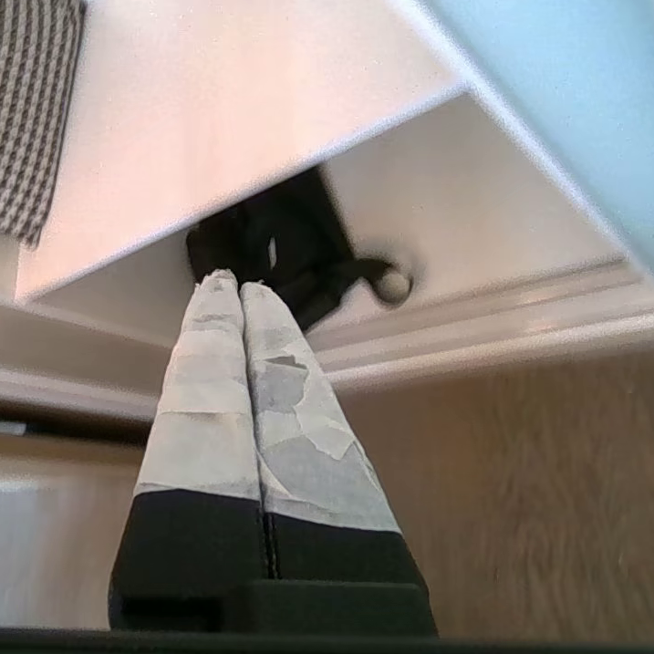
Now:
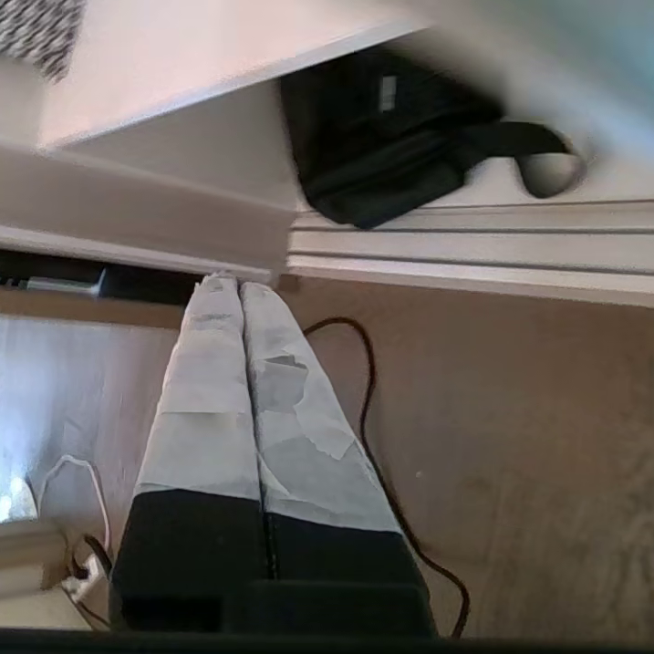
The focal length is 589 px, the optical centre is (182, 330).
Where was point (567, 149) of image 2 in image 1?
[400, 271]
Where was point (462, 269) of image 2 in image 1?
[351, 368]
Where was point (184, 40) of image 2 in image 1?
[153, 195]
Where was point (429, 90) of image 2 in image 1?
[305, 244]
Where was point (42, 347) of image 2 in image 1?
out of view
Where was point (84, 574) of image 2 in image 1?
out of view
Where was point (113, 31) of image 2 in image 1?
[88, 203]
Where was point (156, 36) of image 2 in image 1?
[128, 198]
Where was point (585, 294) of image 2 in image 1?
[437, 366]
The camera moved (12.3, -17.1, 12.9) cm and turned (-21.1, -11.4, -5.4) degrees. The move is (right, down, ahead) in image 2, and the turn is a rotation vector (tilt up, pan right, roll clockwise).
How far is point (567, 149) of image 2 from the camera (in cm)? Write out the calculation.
In image 1: (400, 271)
Lens distortion: small
With the camera's turn undone = (400, 271) rotated by (21.1, 11.4, 5.4) degrees = (600, 44)
Disparity in y = 44 − 149 = -105 px
Pixels from centre = 44 − 330 = -286 px
Depth = (focal length × move down − pixels from centre × move ahead) / disparity = (589 × (-17.1) − (-286) × 12.9) / (-105) = (-10071.9 − (-3689.4)) / (-105) = -6382.5 / (-105) = 60.8 cm
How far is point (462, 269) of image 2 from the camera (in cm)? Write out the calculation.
In image 1: (351, 368)
Lens distortion: small
With the camera's turn undone = (351, 368) rotated by (21.1, 11.4, 5.4) degrees = (505, 163)
Disparity in y = 163 − 269 = -106 px
Pixels from centre = 163 − 330 = -167 px
Depth = (focal length × move down − pixels from centre × move ahead) / disparity = (589 × (-17.1) − (-167) × 12.9) / (-106) = (-10071.9 − (-2154.3)) / (-106) = -7917.6 / (-106) = 74.7 cm
